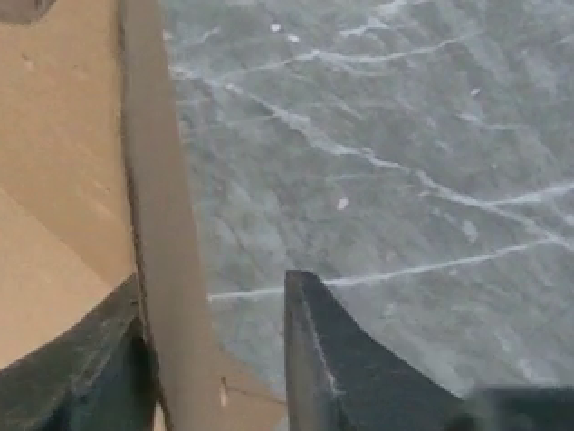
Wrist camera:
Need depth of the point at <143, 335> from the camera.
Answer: Seen from the camera, the point at <143, 335> lies at a depth of 4.6 inches.
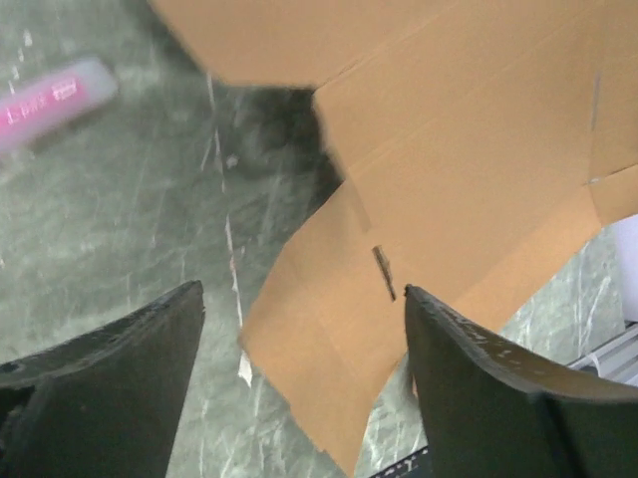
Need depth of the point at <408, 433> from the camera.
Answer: Seen from the camera, the point at <408, 433> lies at a depth of 14.5 inches.
